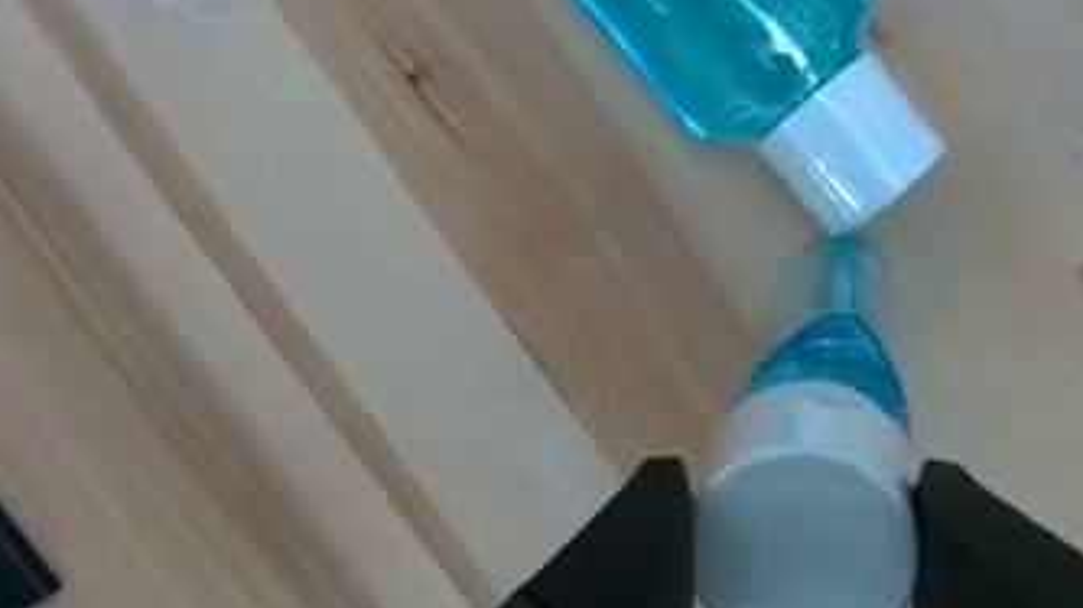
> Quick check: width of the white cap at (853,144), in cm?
About 2.2 centimetres.
